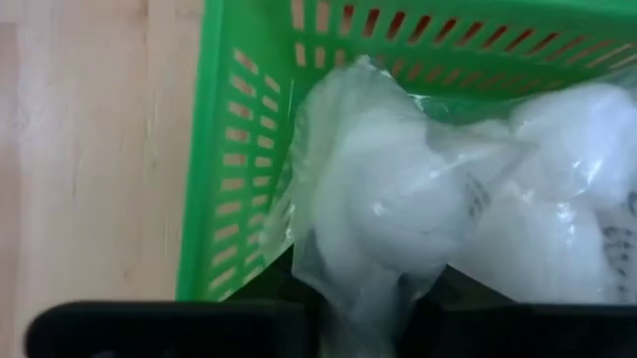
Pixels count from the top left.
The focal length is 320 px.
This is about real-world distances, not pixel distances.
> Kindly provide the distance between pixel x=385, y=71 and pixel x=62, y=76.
about 12.9 cm
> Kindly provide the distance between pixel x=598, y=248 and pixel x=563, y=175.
about 1.8 cm
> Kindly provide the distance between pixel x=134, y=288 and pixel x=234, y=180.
about 8.8 cm
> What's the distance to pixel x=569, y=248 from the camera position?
about 7.2 cm
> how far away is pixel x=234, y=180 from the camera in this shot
about 8.5 cm
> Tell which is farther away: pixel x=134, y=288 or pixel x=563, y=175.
pixel x=134, y=288
